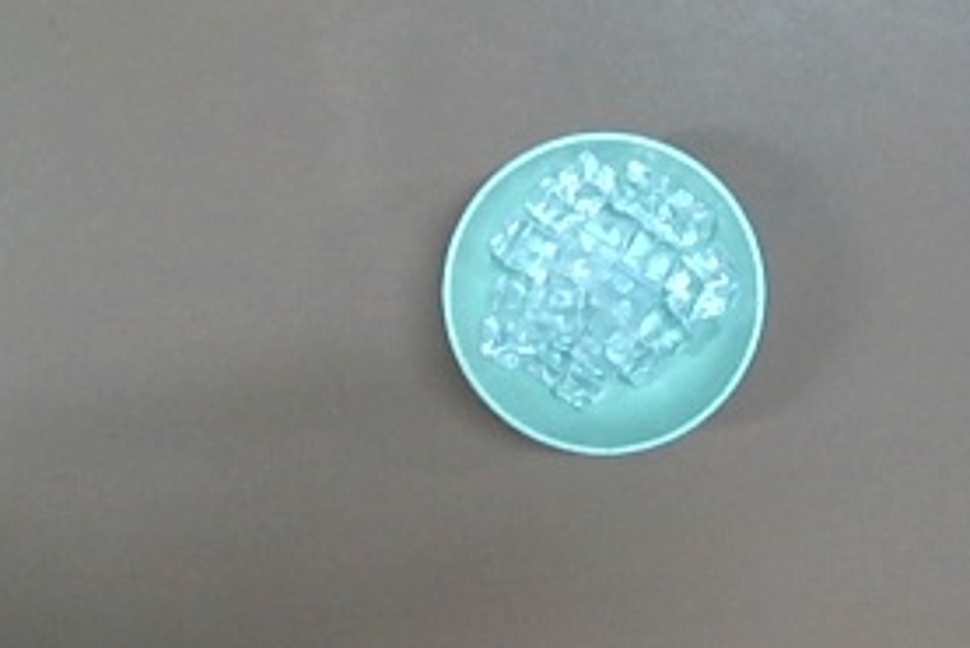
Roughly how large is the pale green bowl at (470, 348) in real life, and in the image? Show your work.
Actual size ≈ 13.6 cm
Edges: (604, 134), (604, 457)
Size in pixels = 457 − 134 = 323 px
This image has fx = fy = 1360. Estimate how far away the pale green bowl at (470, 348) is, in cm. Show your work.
Depth = focal length × actual size ÷ size in pixels = 1360 × 13.6 ÷ 323 = 57.3 cm
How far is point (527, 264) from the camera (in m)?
0.587
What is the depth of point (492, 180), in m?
0.605
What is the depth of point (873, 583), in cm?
64.6
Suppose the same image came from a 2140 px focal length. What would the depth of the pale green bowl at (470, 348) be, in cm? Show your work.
Depth = focal length × actual size ÷ size in pixels = 2140 × 13.6 ÷ 323 = 90.1 cm
